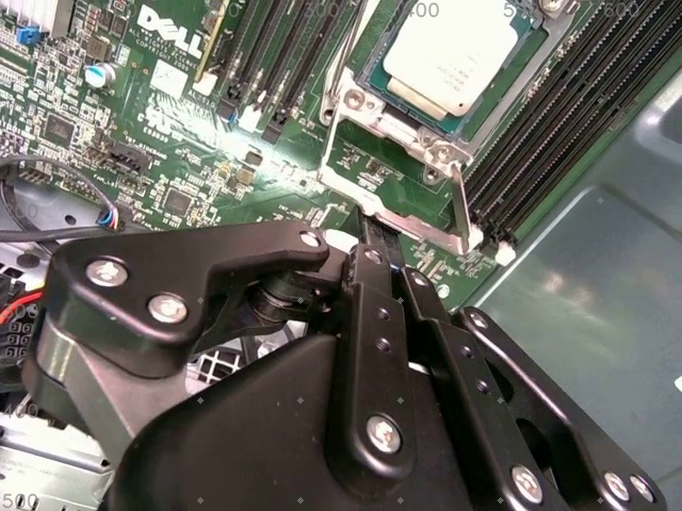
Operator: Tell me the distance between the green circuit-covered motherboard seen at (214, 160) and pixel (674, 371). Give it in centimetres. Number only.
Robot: 19.4
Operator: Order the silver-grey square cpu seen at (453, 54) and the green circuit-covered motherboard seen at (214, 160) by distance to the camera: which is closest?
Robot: silver-grey square cpu
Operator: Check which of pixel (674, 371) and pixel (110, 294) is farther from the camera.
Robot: pixel (674, 371)
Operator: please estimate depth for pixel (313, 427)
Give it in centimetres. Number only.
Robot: 6.7
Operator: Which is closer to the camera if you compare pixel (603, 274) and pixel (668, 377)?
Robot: pixel (668, 377)
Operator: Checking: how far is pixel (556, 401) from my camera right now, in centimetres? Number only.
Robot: 10.0
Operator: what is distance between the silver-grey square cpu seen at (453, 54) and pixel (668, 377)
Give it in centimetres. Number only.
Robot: 13.7
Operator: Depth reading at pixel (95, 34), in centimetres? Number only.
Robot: 16.8
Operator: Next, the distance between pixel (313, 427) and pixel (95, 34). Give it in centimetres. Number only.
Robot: 18.0
